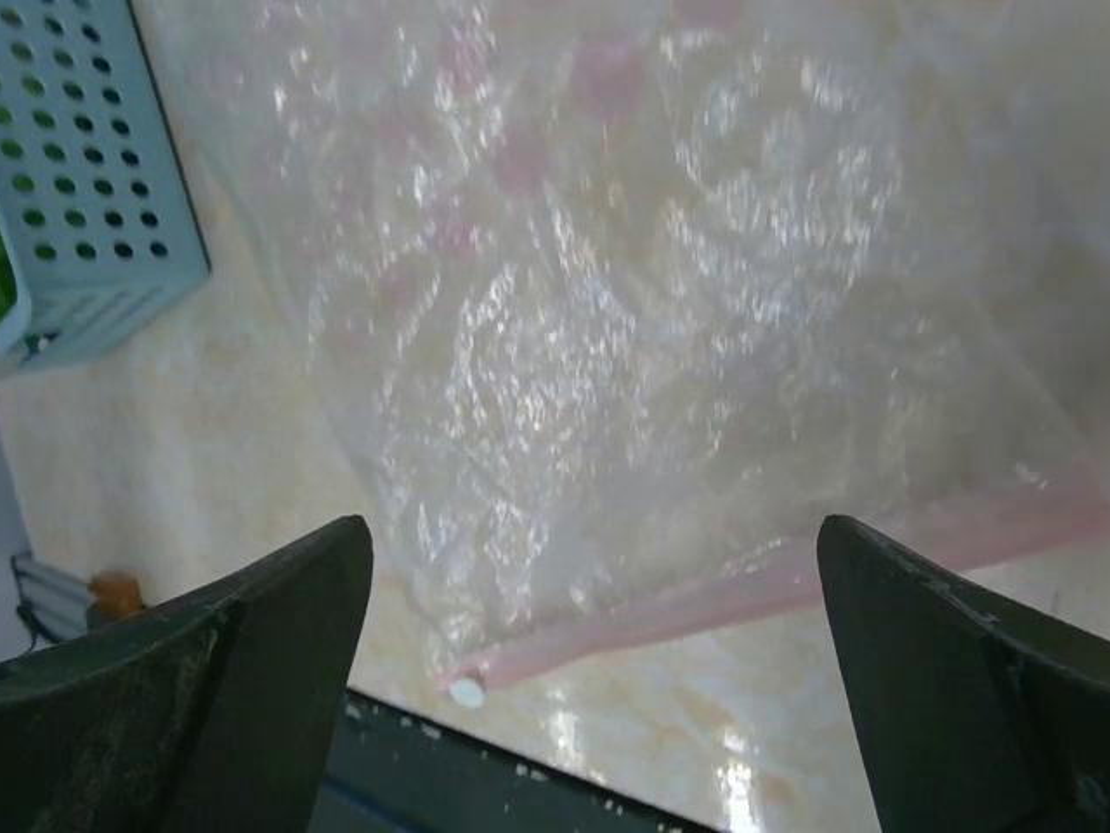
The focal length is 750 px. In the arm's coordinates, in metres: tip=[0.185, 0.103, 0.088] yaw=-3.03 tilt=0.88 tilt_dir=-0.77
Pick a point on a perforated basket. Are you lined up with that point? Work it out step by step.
Perforated basket: at (44, 56)
Where the gripper would land if lowered straight down: (771, 445)
Gap right in the image ≈ -0.331 m
Gap up in the image ≈ 0.134 m
Image right, in the arm's axes = (cos(yaw), sin(yaw)) = (cos(-3.03), sin(-3.03)) = (-0.994, -0.111)
Image up, in the arm's axes = (-sin(yaw), cos(yaw)) = (0.111, -0.994)
Move = gap right × image right + gap up × image up = -0.331 × (-0.994, -0.111) + 0.134 × (0.111, -0.994) = (0.344, -0.096) m
Goal = tip + move = (0.185, 0.103) + (0.344, -0.096) = (0.529, 0.007) m
Length of the move = √(0.344² + (-0.096)²) = 0.357 m
Lined up (within 0.02 m)? 0.357 ≥ 0.02, so no
